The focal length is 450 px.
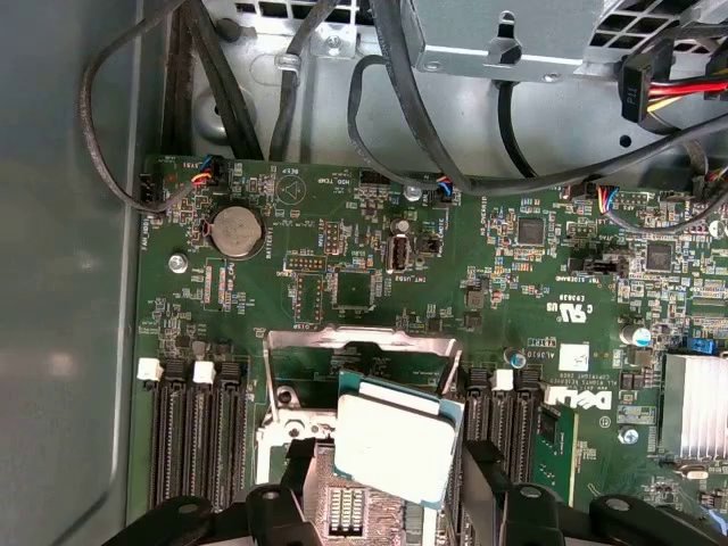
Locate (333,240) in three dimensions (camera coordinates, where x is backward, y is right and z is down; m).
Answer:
(-0.187, -0.012, -0.016)

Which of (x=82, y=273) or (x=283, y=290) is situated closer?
(x=82, y=273)

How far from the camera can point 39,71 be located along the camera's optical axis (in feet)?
0.40

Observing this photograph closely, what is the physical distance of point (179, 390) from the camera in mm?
175

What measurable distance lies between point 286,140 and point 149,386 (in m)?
0.12

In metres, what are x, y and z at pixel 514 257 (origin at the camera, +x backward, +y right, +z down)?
(-0.191, 0.064, -0.009)

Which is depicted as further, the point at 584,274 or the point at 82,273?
the point at 584,274

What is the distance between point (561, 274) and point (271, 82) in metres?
0.15

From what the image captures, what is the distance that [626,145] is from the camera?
0.21 m

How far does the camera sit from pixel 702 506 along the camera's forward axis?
19.6 centimetres

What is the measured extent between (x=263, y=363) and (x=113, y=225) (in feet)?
0.26

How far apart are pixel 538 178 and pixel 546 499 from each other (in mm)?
127

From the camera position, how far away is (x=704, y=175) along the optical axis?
0.19 meters

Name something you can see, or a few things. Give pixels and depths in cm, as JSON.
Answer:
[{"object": "cpu cover", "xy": [365, 337], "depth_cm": 18.6}, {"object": "green motherboard", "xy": [377, 261], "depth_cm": 18.8}, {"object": "round coin battery", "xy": [236, 232], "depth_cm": 17.8}]

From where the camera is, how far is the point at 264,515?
9.1cm

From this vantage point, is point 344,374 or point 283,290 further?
point 283,290

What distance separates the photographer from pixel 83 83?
141 millimetres

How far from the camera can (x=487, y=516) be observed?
10.8 centimetres
